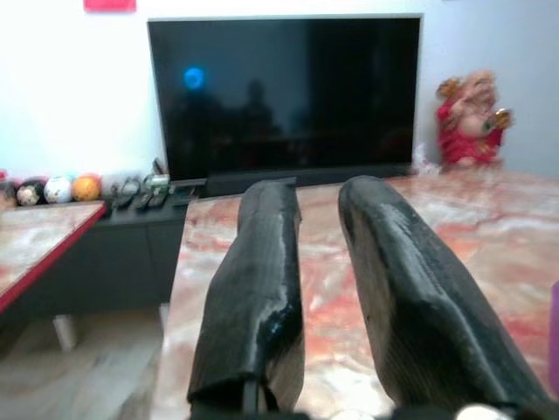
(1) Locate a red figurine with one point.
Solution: (472, 118)
